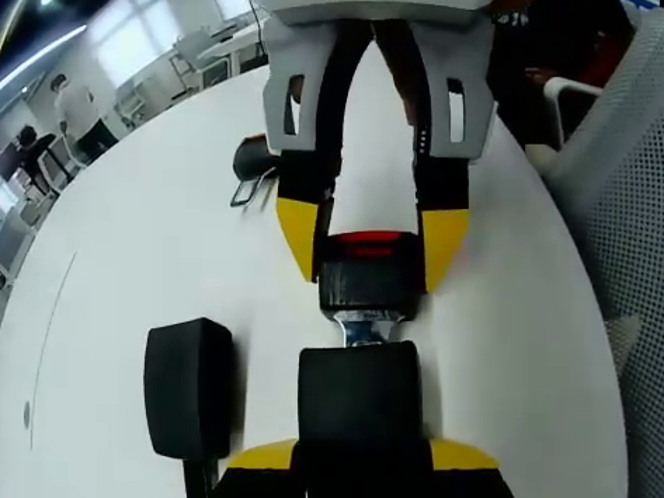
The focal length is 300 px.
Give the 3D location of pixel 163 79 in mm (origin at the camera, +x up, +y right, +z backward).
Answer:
(2278, -2182, -2942)

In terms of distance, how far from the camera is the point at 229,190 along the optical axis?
0.255m

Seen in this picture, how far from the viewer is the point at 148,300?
0.206m

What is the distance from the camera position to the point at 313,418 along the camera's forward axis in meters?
0.101

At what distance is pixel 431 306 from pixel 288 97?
12.4cm

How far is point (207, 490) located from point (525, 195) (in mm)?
268

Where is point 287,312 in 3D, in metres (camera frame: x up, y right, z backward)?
(-0.036, -0.026, -0.166)

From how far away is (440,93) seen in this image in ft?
0.336

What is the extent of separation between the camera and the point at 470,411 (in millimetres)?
109

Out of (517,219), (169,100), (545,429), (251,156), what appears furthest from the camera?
(169,100)

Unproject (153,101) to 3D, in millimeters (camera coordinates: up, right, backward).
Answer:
(2012, -2328, -3040)

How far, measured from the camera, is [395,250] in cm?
14.2

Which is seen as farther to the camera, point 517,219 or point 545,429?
point 517,219

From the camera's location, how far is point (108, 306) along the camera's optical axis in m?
0.221

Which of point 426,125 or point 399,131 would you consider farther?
point 399,131

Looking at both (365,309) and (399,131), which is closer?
(365,309)

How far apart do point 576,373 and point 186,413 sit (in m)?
0.198

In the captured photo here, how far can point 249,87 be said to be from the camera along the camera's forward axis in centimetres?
44.0

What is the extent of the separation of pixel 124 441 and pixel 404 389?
20.0cm

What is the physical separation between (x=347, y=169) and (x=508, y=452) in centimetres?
21.4

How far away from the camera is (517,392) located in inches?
4.23

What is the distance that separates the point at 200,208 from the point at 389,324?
20.3 centimetres

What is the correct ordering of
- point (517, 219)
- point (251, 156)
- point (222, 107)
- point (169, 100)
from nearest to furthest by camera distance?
point (517, 219)
point (251, 156)
point (222, 107)
point (169, 100)
